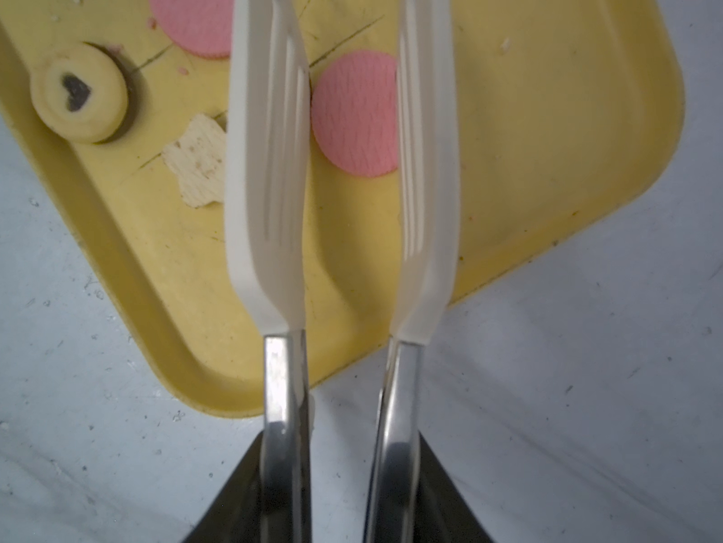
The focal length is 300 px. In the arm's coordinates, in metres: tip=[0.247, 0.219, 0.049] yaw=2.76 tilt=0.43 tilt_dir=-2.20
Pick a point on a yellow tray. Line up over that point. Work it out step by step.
Yellow tray: at (569, 80)
Spot straight below the gripper: (331, 393)
Error right in the image ~ 0.095 m
Error up in the image ~ 0.121 m
Image right, in the arm's axes = (cos(yaw), sin(yaw)) = (cos(2.76), sin(2.76)) = (-0.928, 0.372)
Image up, in the arm's axes = (-sin(yaw), cos(yaw)) = (-0.372, -0.928)
Move = error right * image right + error up * image up = 0.095 * (-0.928, 0.372) + 0.121 * (-0.372, -0.928) = (-0.133, -0.077) m
Target = tip + move = (0.247, 0.219) + (-0.133, -0.077) = (0.114, 0.142) m
Distance to move = sqrt((-0.133)**2 + (-0.077)**2) = 0.154 m
Lined up to begin with (within 0.02 m)? 0.154 >= 0.02, so no
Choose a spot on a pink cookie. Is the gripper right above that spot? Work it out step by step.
Pink cookie: at (355, 91)
Spot straight below the gripper: (331, 393)
Error right in the image ~ 0.008 m
Error up in the image ~ 0.112 m
Image right, in the arm's axes = (cos(yaw), sin(yaw)) = (cos(2.76), sin(2.76)) = (-0.928, 0.372)
Image up, in the arm's axes = (-sin(yaw), cos(yaw)) = (-0.372, -0.928)
Move = error right * image right + error up * image up = 0.008 * (-0.928, 0.372) + 0.112 * (-0.372, -0.928) = (-0.049, -0.101) m
Target = tip + move = (0.247, 0.219) + (-0.049, -0.101) = (0.198, 0.118) m
Distance to move = sqrt((-0.049)**2 + (-0.101)**2) = 0.112 m
Lined up (within 0.02 m)? 0.112 >= 0.02, so no
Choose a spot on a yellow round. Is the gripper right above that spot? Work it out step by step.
Yellow round: at (77, 80)
Spot straight below the gripper: (331, 393)
Error right in the image ~ -0.087 m
Error up in the image ~ 0.110 m
Image right, in the arm's axes = (cos(yaw), sin(yaw)) = (cos(2.76), sin(2.76)) = (-0.928, 0.372)
Image up, in the arm's axes = (-sin(yaw), cos(yaw)) = (-0.372, -0.928)
Move = error right * image right + error up * image up = -0.087 * (-0.928, 0.372) + 0.110 * (-0.372, -0.928) = (0.040, -0.134) m
Target = tip + move = (0.247, 0.219) + (0.040, -0.134) = (0.287, 0.085) m
Distance to move = sqrt(0.040**2 + (-0.134)**2) = 0.140 m
Lined up (within 0.02 m)? 0.140 >= 0.02, so no
